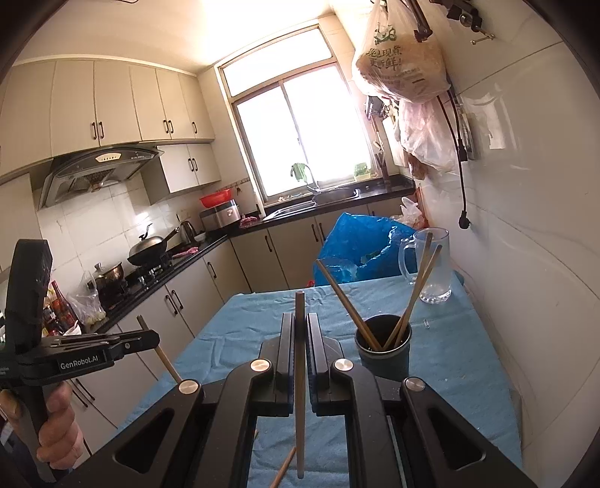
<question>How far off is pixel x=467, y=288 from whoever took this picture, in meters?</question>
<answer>approx. 0.644m</answer>
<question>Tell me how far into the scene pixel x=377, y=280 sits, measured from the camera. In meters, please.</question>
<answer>approx. 0.606m</answer>
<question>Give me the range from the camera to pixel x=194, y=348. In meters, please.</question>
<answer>approx. 0.551m</answer>
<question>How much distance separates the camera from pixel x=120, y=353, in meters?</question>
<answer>approx. 0.135m</answer>
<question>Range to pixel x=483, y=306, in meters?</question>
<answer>approx. 0.500m</answer>
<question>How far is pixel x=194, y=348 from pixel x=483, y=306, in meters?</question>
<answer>approx. 0.839m</answer>
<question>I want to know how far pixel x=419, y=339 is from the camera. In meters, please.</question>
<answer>approx. 0.366m</answer>
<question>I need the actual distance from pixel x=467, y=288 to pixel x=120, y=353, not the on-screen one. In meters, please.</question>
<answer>approx. 0.906m</answer>
